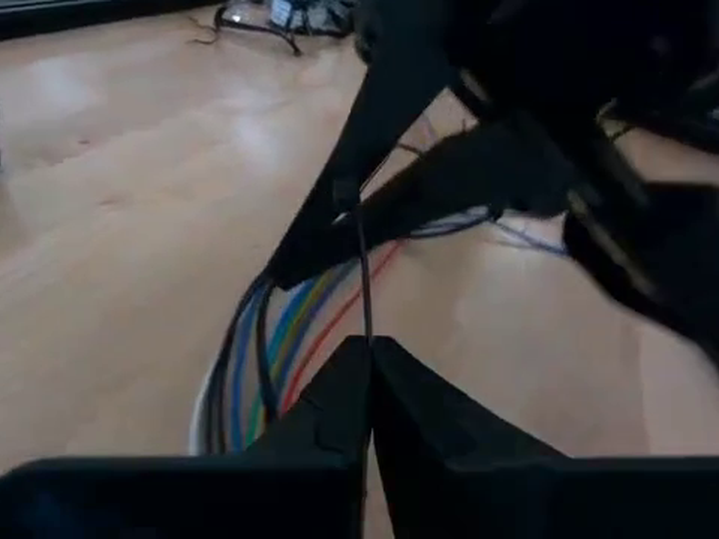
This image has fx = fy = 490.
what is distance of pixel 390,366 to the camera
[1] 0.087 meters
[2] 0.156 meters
[1] 0.087 meters
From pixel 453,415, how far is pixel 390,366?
0.019 meters
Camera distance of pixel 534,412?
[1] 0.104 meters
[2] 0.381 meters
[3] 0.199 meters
[3] 0.199 meters
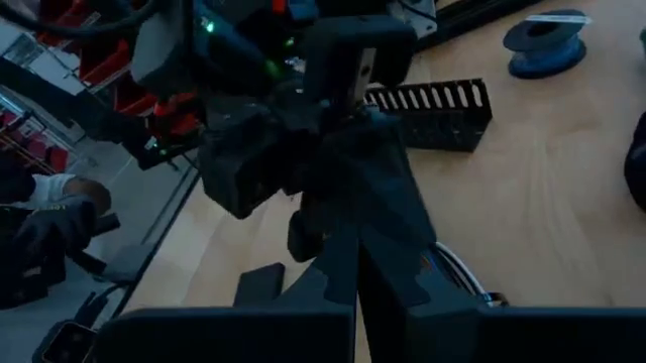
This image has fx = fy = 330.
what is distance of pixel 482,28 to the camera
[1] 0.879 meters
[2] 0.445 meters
[2] 0.445 meters
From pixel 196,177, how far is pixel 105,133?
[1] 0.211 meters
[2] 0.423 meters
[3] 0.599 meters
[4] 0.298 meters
[4] 0.298 meters
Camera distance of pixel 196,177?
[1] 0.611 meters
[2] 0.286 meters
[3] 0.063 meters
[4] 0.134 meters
[1] 0.611 meters
